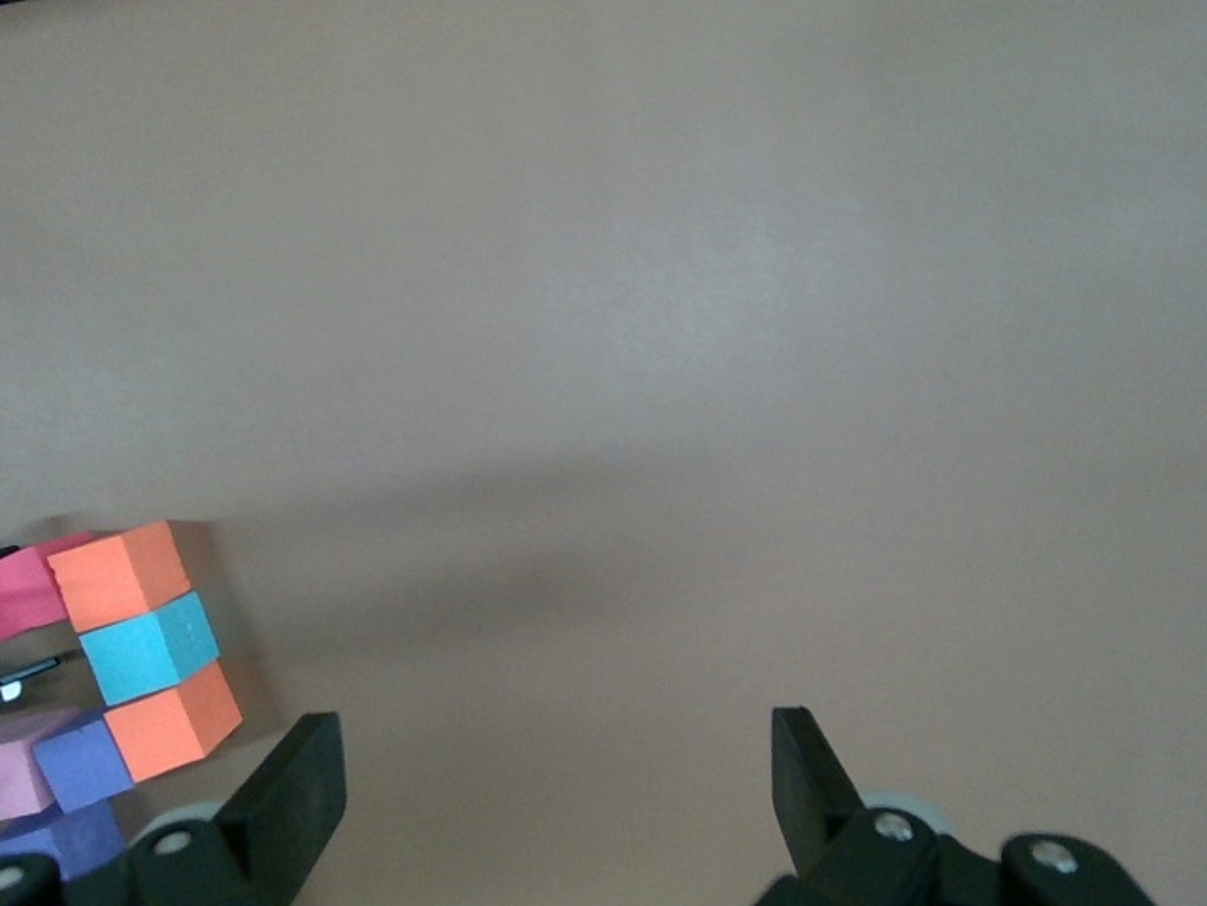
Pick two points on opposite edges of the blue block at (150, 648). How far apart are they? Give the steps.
Actual size ≈ 5.6 cm
Edge pixels: (139, 618), (166, 687)
Size in pixels = √((166 - 139)² + (687 - 618)²) = 74 px
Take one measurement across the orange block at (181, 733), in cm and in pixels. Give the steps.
Actual size ≈ 6.0 cm
Edge pixels: (161, 690), (194, 761)
Size in pixels = √((194 - 161)² + (761 - 690)²) = 78 px
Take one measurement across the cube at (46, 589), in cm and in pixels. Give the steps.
Actual size ≈ 5.8 cm
Edge pixels: (35, 546), (55, 621)
Size in pixels = √((55 - 35)² + (621 - 546)²) = 78 px
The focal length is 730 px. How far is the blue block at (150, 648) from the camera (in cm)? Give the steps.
Depth = focal length · actual size / size in pixels = 730 · 5.6 / 74 = 55.2 cm
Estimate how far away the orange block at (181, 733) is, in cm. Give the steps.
Depth = focal length · actual size / size in pixels = 730 · 6.0 / 78 = 56.2 cm
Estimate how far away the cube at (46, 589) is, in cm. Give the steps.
Depth = focal length · actual size / size in pixels = 730 · 5.8 / 78 = 54.3 cm
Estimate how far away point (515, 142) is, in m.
0.568
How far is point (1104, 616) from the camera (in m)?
0.611
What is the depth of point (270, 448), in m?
0.591
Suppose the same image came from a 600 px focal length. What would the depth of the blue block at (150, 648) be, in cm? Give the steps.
Depth = focal length · actual size / size in pixels = 600 · 5.6 / 74 = 45.4 cm
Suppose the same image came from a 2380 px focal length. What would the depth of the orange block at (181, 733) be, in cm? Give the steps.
Depth = focal length · actual size / size in pixels = 2380 · 6.0 / 78 = 183.1 cm
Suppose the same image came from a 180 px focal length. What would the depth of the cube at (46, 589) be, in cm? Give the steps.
Depth = focal length · actual size / size in pixels = 180 · 5.8 / 78 = 13.4 cm
